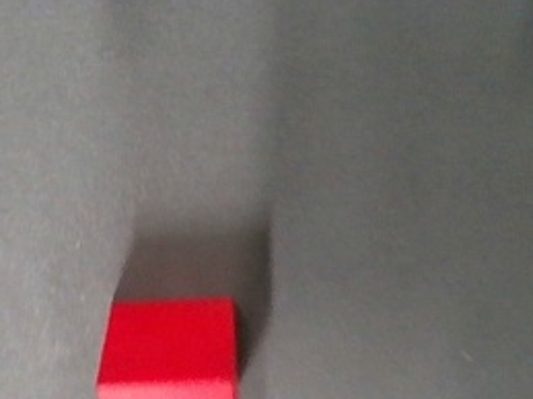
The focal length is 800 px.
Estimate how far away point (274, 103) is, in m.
0.192
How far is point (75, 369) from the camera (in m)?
0.242
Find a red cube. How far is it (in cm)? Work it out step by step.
Location: (165, 387)
Edge pixels: (97, 392), (235, 386)
Size in pixels = √((235 - 97)² + (392 - 386)²) = 138 px
Physical size ≈ 3.5 cm
Distance = focal length × physical size / size in pixels = 800 × 3.5 / 138 = 20.3 cm
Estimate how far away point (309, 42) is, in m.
0.183
